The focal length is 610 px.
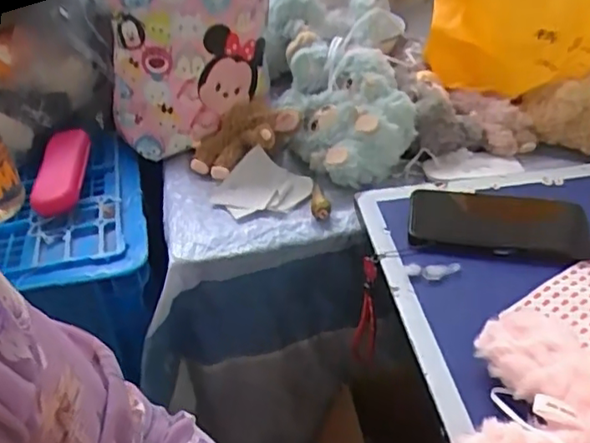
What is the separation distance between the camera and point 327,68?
2.488 feet

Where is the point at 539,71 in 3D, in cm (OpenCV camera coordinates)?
(28.9, -17.7, 72.2)

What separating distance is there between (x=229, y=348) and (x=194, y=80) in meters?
0.305

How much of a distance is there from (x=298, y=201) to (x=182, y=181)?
13.4 cm

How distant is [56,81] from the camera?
75.5 cm

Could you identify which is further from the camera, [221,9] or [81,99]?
[81,99]

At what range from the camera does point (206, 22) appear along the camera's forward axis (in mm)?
651

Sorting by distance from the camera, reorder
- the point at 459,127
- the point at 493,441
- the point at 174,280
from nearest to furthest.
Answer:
the point at 493,441 → the point at 174,280 → the point at 459,127

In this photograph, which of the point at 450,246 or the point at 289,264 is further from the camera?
the point at 289,264

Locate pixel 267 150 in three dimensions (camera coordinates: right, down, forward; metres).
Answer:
(-0.031, -0.080, 0.690)

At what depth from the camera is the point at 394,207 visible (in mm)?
613

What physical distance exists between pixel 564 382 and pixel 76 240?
47.7 cm

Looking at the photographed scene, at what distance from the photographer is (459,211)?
0.592m

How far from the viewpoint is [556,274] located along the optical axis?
1.742 feet

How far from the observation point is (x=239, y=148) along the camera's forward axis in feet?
2.250

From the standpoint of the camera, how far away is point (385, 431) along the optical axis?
2.493 ft

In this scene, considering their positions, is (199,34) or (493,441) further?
(199,34)

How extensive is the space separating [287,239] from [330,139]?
5.05 inches

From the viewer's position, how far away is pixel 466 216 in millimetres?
583

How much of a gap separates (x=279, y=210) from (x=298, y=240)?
0.137 ft

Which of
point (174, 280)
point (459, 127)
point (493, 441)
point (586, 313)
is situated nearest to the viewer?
point (493, 441)

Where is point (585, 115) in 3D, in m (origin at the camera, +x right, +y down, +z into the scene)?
(0.325, -0.118, 0.684)

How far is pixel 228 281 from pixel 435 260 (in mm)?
210
